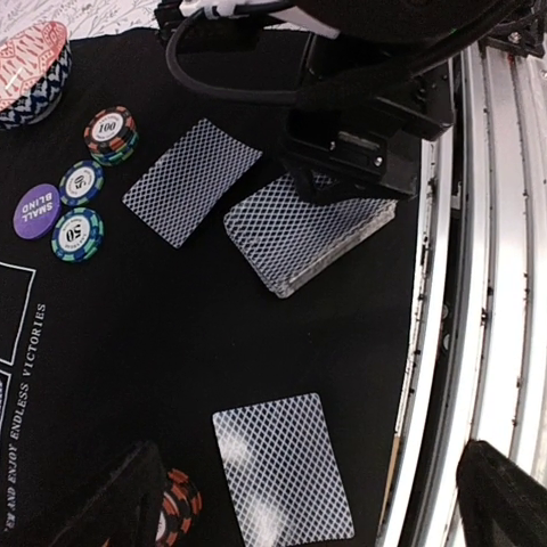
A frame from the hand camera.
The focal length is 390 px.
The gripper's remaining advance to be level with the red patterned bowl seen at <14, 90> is 259 mm.
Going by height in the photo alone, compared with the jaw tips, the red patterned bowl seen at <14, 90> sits higher.
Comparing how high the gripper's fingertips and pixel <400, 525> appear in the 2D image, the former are higher.
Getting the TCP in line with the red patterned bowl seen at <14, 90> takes 288 mm to the left and 126 mm up.
